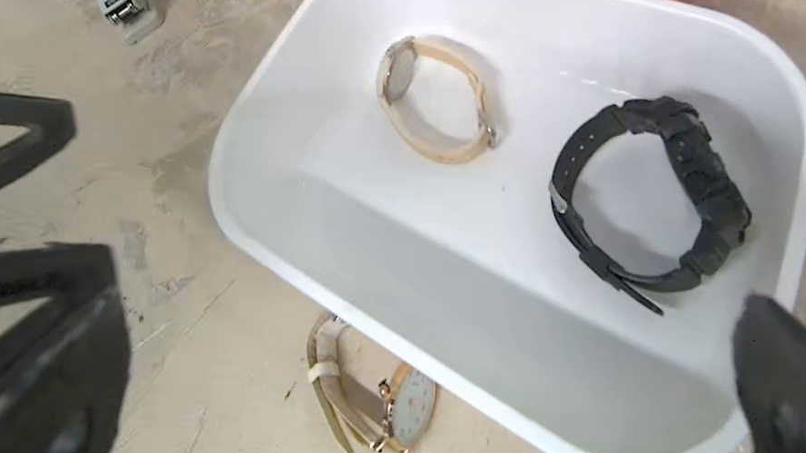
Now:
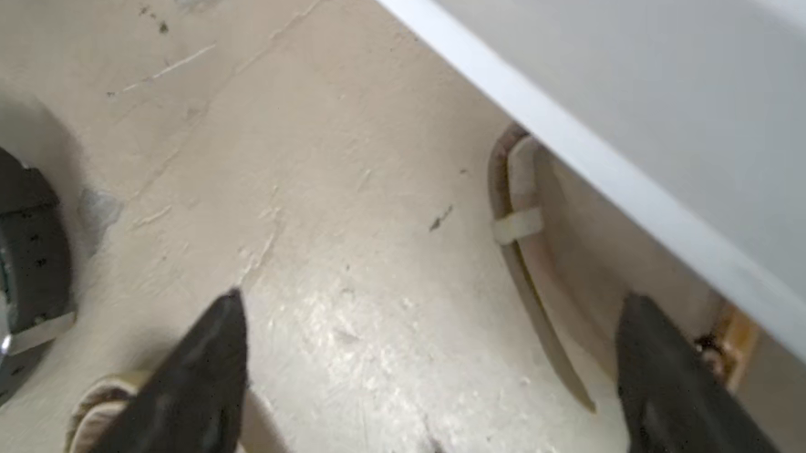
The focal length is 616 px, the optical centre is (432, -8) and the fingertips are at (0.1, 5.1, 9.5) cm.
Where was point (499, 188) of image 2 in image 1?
[311, 354]
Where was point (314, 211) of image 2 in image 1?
[222, 406]
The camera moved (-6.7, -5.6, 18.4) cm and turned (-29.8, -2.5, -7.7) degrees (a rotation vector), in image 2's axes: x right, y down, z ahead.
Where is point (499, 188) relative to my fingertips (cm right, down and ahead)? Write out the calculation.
Match in image 1: (311, 354)
Lens distortion: small, but non-square pixels can throw off triangulation
Depth by eye ≈ 14.7 cm
Right of the camera ≈ 1.6 cm
Down from the camera ≈ 4.4 cm
Offset = (right, down, depth) - fingertips = (1.6, 4.4, 14.7) - (0.1, 5.1, 9.5) = (1.5, -0.7, 5.2) cm
Between the fingers? no
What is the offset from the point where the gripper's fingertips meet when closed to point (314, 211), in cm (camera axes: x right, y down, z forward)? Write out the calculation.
Match in image 1: (222, 406)
Lens distortion: small, but non-square pixels can throw off triangulation
Depth by eye ≈ 16.7 cm
Right of the camera ≈ -3.2 cm
Down from the camera ≈ 5.5 cm
Offset = (right, down, depth) - fingertips = (-3.2, 5.5, 16.7) - (0.1, 5.1, 9.5) = (-3.3, 0.4, 7.2) cm
Between the fingers? no
